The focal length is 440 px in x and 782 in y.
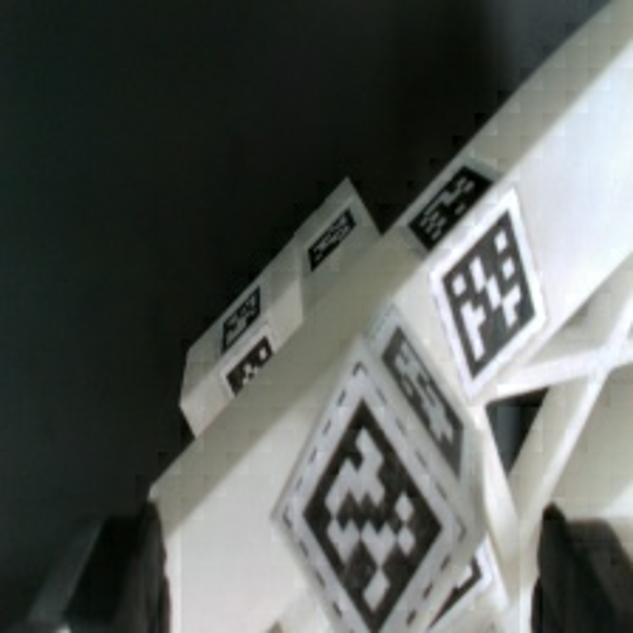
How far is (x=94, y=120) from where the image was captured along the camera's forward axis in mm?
194

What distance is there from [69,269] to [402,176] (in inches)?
6.12

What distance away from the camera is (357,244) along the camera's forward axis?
14.7 centimetres

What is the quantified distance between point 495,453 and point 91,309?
176 millimetres

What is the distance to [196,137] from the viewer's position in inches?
7.88

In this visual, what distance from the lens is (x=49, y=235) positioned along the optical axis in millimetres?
200

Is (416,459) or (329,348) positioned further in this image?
(329,348)

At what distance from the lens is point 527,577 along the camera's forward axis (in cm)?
14.2

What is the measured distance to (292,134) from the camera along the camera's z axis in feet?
0.67

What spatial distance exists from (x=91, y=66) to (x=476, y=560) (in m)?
0.18

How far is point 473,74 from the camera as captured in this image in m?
0.21

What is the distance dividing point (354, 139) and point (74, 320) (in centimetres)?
13.8

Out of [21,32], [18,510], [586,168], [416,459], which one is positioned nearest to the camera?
[416,459]

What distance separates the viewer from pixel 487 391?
0.12 meters

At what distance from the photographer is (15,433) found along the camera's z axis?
0.21 meters

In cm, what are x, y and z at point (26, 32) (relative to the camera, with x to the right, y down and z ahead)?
(-12.2, -6.5, 18.5)

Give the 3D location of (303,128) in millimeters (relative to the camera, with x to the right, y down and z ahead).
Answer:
(-8, -47, 204)

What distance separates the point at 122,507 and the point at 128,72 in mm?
119

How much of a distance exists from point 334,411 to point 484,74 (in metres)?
0.16

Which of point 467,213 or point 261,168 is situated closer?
point 467,213

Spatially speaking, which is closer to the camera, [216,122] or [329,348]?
[329,348]

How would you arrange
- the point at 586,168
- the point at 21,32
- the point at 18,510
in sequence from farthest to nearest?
the point at 18,510 → the point at 21,32 → the point at 586,168

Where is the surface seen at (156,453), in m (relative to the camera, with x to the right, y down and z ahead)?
(-0.082, 0.040, 0.223)
